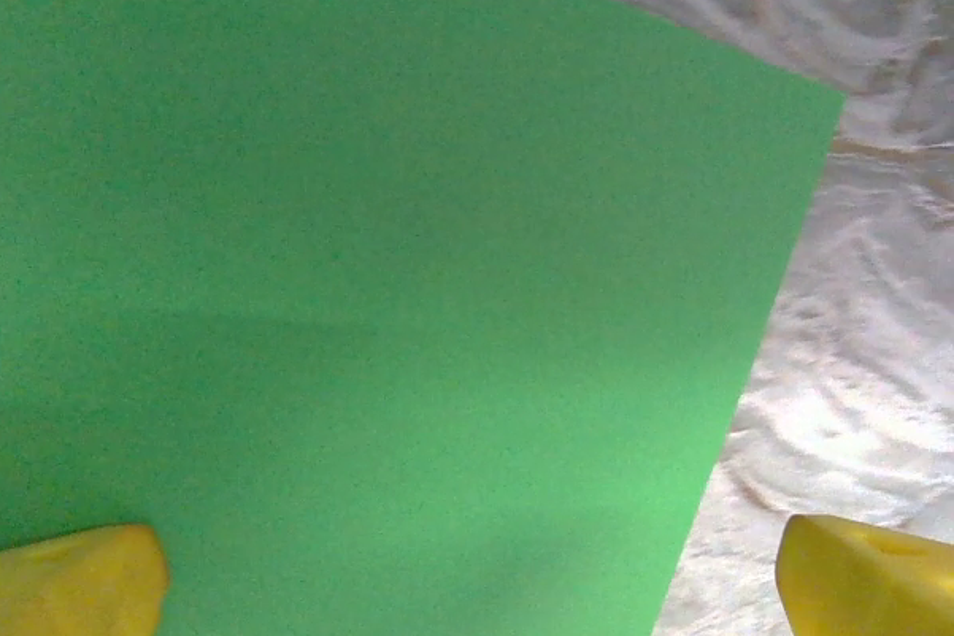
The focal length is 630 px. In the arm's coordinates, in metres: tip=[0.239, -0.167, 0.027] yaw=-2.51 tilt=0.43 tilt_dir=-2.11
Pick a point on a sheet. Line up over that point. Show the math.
Sheet: at (351, 303)
Spot straight below the gripper: (426, 499)
Gap right in the image ≈ -0.011 m
Gap up in the image ≈ 0.037 m
Image right, in the arm's axes = (cos(yaw), sin(yaw)) = (cos(-2.51), sin(-2.51)) = (-0.807, -0.590)
Image up, in the arm's axes = (-sin(yaw), cos(yaw)) = (0.590, -0.807)
Move = gap right × image right + gap up × image up = -0.011 × (-0.807, -0.590) + 0.037 × (0.590, -0.807) = (0.031, -0.023) m
New position = tip + move = (0.239, -0.167) + (0.031, -0.023) = (0.270, -0.190) m
Distance to move = √(0.031² + (-0.023)²) = 0.039 m
Lined up before moving (within 0.02 m)? 0.039 ≥ 0.02, so no
